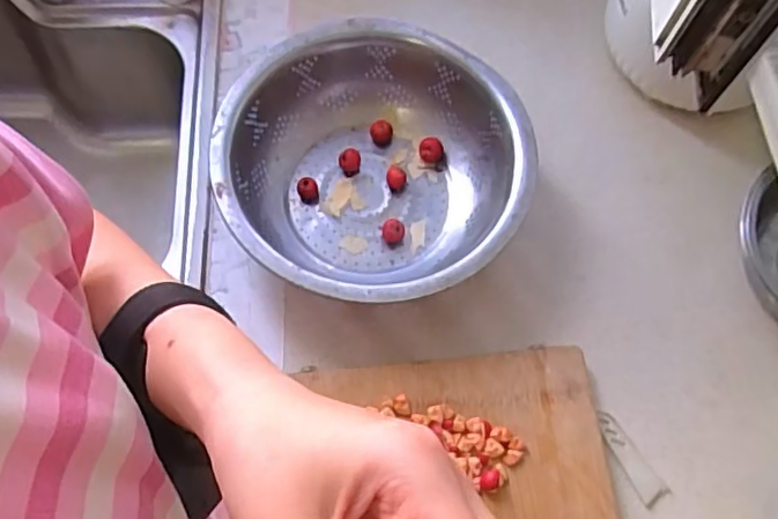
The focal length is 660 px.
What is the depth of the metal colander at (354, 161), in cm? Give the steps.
Edges: (209, 161), (538, 161)
Actual size: about 29.8 cm
Size in pixels = 538 - 209 = 329 px
Depth = focal length * actual size / size in pixels = 660 * 29.8 / 329 = 59.8 cm
